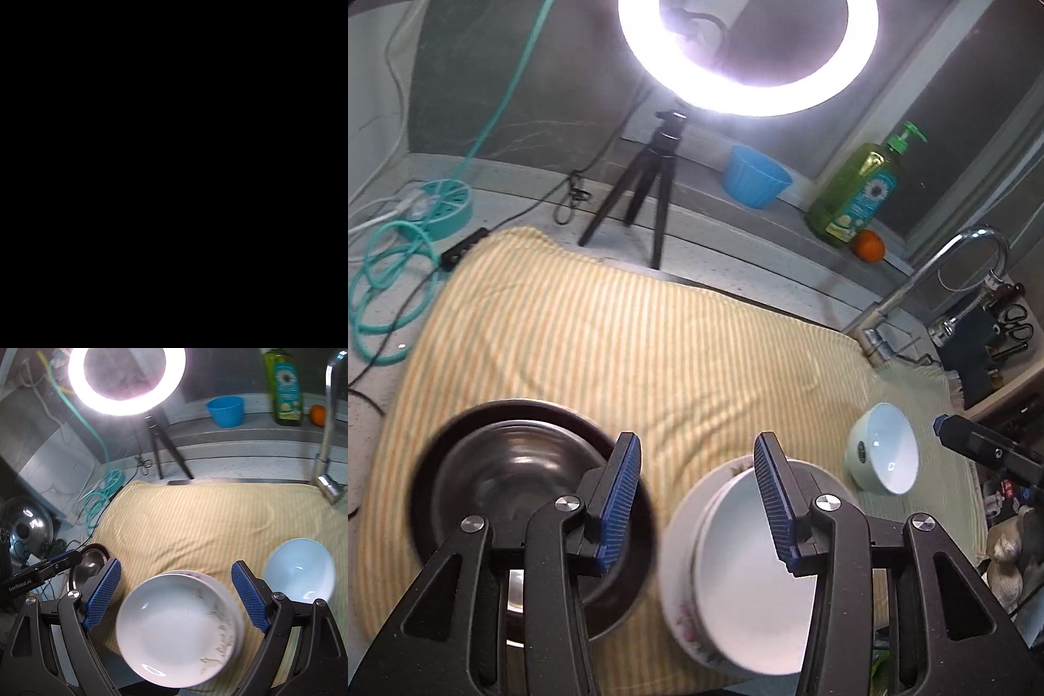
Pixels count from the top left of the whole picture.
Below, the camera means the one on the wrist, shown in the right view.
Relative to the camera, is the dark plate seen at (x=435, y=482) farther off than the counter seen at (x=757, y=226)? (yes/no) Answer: No
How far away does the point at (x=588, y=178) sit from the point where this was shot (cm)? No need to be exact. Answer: 41 cm
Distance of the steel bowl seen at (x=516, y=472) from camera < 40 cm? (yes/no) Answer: Yes
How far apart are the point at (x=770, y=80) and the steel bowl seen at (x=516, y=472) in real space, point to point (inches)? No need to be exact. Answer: 16 in
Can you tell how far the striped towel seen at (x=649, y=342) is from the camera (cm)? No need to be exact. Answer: 32 cm
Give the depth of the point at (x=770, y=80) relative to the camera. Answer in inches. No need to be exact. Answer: 10 in
